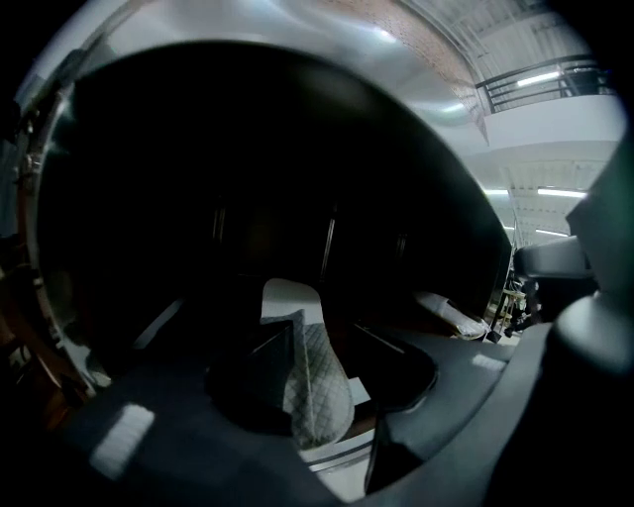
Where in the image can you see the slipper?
[315, 385]

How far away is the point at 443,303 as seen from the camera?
31.6 centimetres

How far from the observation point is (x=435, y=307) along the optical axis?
1.048 feet

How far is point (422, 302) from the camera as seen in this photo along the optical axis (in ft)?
1.186
